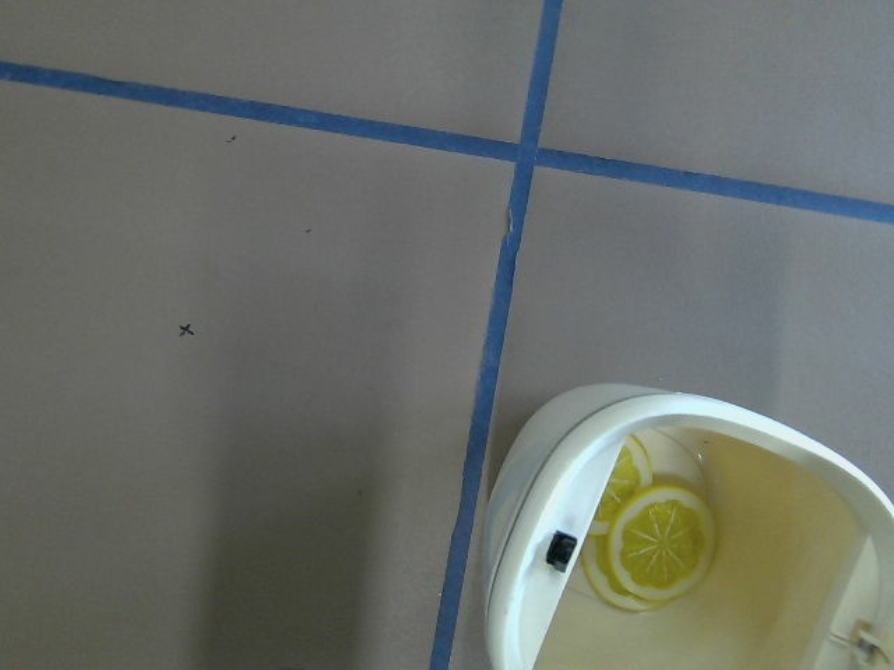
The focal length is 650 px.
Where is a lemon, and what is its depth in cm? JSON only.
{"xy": [662, 531], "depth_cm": 34.2}
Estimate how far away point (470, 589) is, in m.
0.350
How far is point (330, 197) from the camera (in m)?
0.351
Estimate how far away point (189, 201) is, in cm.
35.2
